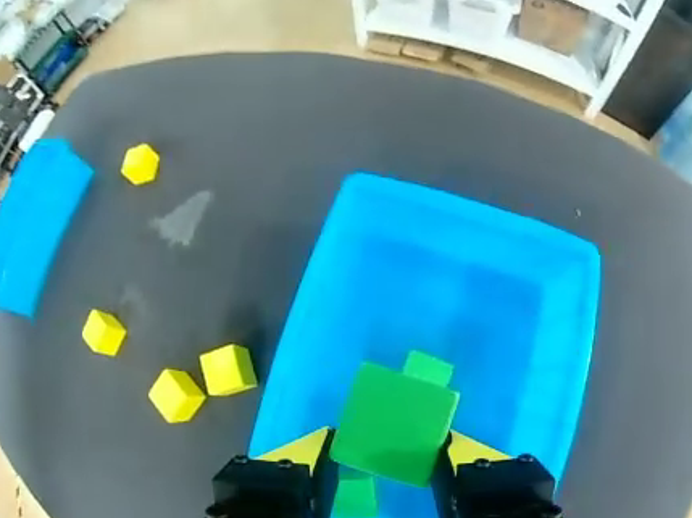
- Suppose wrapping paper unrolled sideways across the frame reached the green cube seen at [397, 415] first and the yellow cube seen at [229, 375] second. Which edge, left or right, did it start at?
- Right.
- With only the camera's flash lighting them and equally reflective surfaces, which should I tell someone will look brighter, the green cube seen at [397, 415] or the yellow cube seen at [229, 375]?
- The green cube.
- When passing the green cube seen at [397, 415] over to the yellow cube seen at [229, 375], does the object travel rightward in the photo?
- No.
